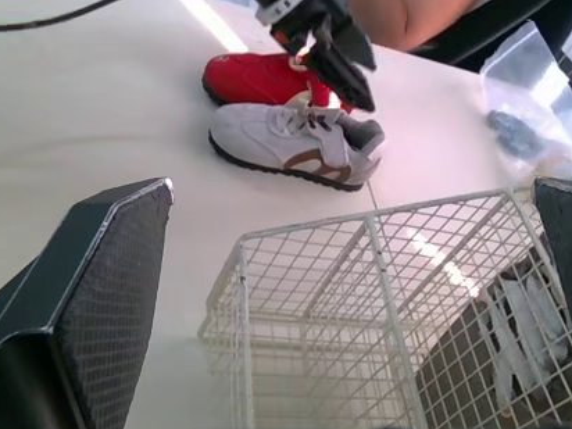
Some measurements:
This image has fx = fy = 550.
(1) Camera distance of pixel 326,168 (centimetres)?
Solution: 49.1 centimetres
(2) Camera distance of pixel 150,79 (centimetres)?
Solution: 51.6 centimetres
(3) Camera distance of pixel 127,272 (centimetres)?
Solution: 8.1 centimetres
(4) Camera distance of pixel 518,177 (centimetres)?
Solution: 66.6 centimetres
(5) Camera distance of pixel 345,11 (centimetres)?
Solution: 41.6 centimetres
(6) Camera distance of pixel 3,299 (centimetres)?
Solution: 6.5 centimetres
